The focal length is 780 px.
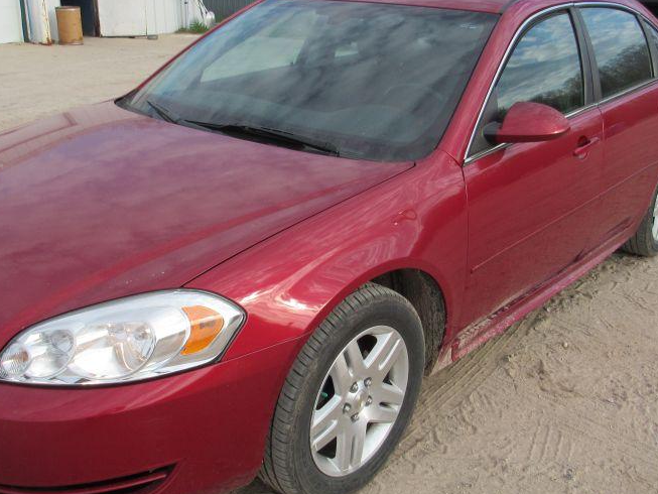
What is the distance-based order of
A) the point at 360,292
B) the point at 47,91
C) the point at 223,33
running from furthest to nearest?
the point at 47,91
the point at 223,33
the point at 360,292

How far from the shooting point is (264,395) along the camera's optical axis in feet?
7.14

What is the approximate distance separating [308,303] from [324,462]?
0.59 meters

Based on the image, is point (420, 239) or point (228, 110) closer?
point (420, 239)

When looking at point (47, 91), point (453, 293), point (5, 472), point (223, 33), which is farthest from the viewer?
point (47, 91)

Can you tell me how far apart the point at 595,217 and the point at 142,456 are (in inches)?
102

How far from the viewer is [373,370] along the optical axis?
2557mm

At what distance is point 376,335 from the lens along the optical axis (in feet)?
8.35

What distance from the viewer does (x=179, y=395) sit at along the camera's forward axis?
200 centimetres

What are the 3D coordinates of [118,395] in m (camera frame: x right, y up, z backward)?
(-0.53, -0.38, -1.96)

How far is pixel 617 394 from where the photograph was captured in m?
3.38

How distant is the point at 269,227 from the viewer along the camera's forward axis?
2.33m

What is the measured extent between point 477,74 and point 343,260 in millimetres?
1099

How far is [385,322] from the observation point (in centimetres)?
252

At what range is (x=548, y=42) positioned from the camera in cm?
344

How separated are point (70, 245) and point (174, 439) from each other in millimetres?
669

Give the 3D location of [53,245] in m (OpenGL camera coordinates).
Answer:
(-0.81, 0.00, -2.29)

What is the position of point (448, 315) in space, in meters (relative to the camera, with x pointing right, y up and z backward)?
(0.44, -0.25, -2.89)

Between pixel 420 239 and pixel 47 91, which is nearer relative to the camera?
pixel 420 239

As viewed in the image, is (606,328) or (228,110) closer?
(228,110)

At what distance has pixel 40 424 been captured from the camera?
1921 millimetres

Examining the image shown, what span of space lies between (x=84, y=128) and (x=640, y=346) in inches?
109

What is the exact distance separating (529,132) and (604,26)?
1.44 meters
